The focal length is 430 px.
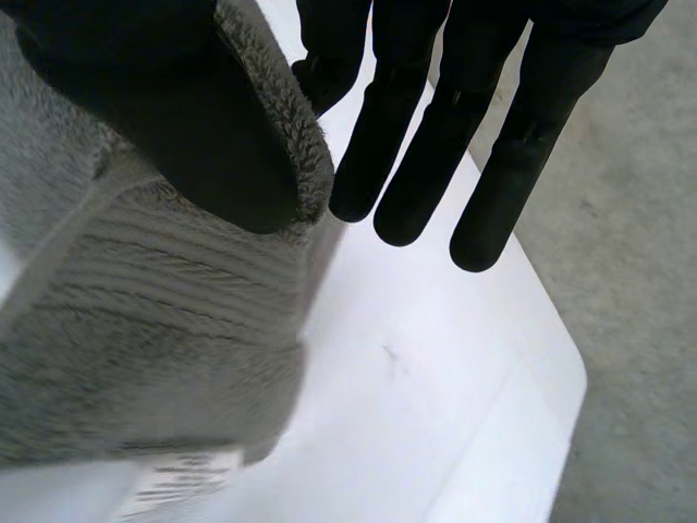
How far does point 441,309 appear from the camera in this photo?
17.36 inches

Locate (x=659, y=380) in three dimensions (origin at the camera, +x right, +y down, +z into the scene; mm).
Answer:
(448, 175, 605)

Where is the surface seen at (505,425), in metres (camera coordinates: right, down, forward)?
(0.165, 0.172, 0.438)

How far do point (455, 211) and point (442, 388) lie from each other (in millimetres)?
245

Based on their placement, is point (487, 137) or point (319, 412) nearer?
point (319, 412)

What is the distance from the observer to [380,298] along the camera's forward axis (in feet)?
1.262

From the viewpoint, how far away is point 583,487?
72.5cm

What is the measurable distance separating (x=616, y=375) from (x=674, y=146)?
33.4 cm

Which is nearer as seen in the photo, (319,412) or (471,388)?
(319,412)

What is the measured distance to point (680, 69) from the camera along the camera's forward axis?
1.613ft

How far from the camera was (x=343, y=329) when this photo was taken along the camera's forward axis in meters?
0.341

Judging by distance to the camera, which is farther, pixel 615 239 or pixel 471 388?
pixel 615 239

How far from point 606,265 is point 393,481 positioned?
0.464 metres

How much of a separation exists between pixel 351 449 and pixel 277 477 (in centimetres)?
6.3

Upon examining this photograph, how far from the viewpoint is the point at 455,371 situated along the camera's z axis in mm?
415

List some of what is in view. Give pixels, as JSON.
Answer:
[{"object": "label", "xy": [180, 479]}]

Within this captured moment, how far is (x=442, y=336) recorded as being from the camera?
0.424 meters

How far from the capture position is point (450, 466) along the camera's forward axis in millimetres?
360
